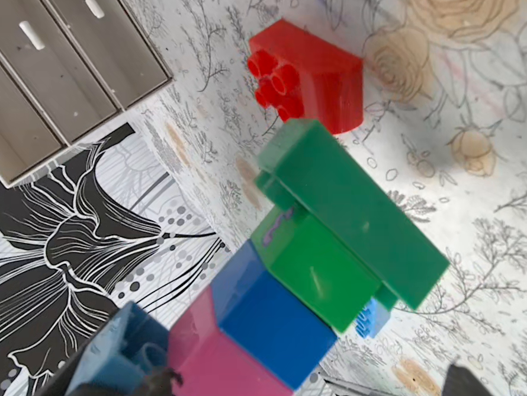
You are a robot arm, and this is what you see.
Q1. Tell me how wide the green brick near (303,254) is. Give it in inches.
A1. 0.7 inches or so.

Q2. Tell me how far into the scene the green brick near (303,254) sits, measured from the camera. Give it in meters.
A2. I'd estimate 0.113 meters.

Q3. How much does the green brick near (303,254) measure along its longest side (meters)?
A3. About 0.040 meters, I think.

